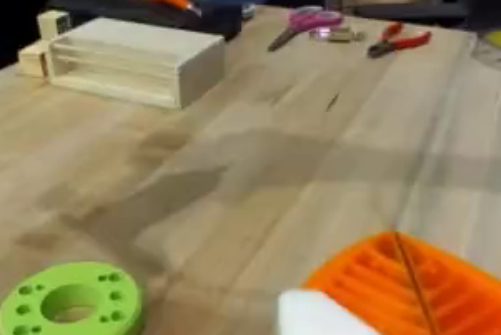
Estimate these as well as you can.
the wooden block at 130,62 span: 21.3 centimeters.
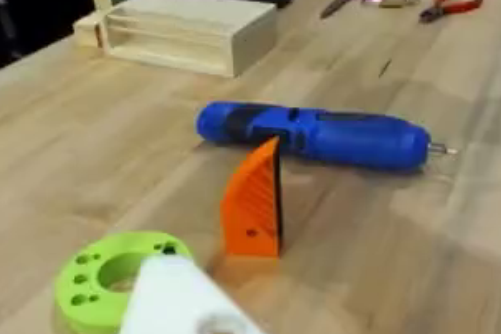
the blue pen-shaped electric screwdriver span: 22.7 centimeters.
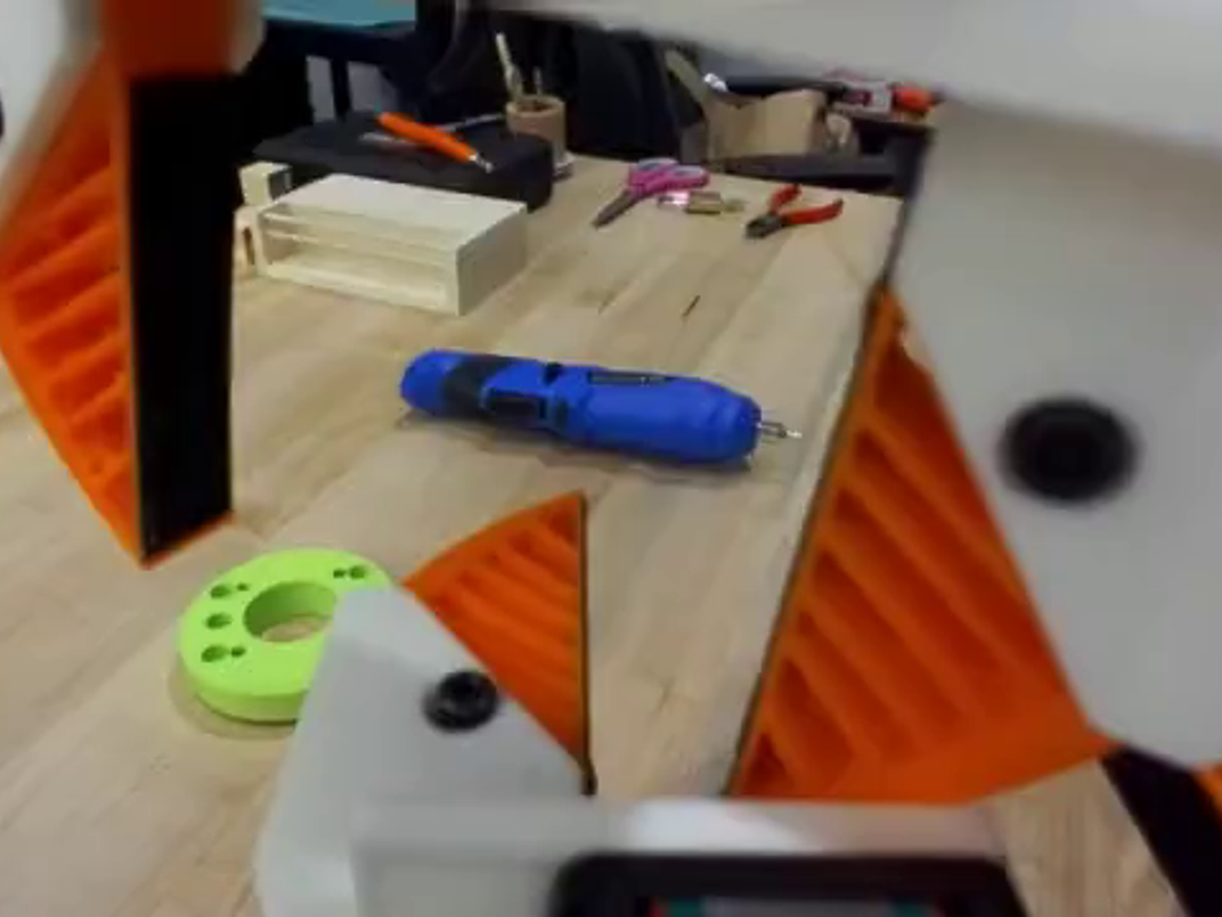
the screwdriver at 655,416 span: 23.0 centimeters.
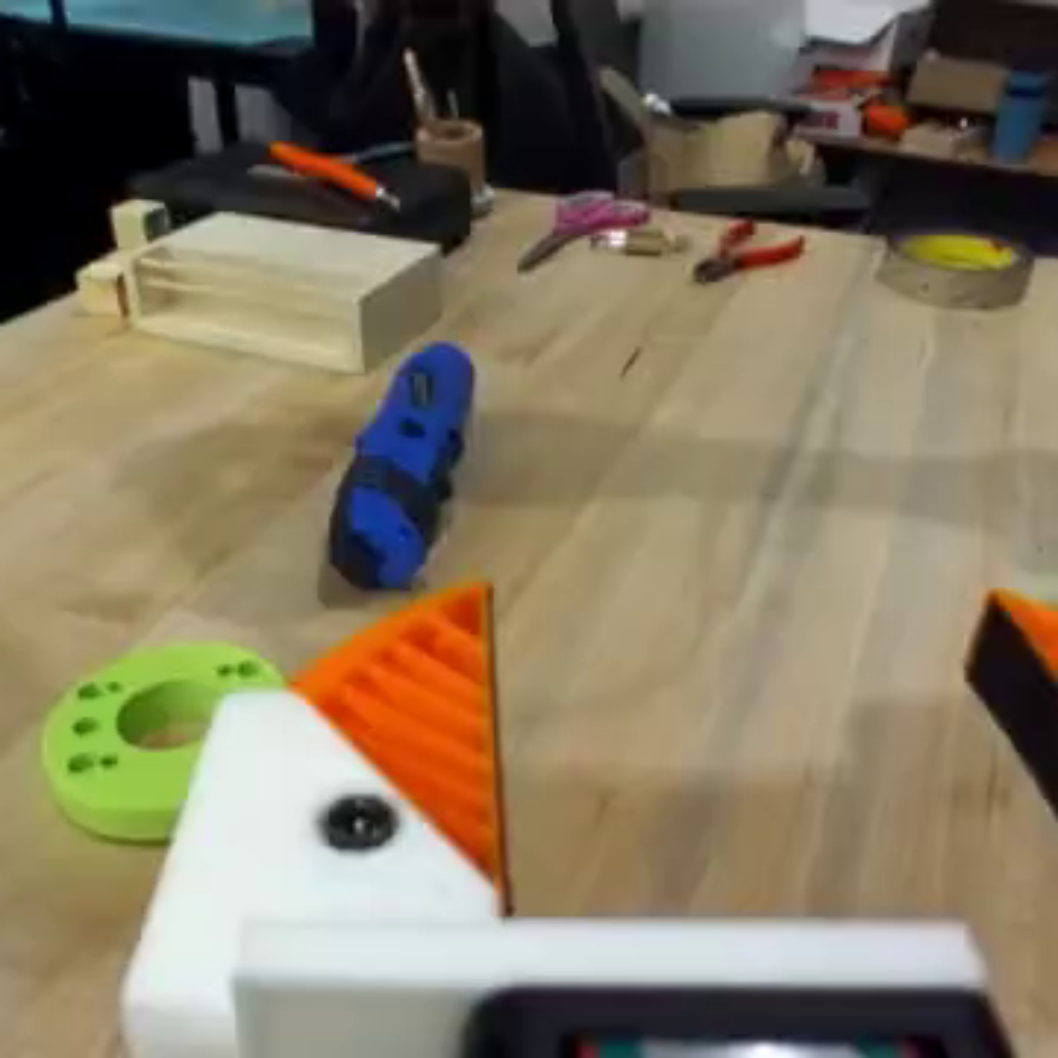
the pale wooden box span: 21.1 centimeters.
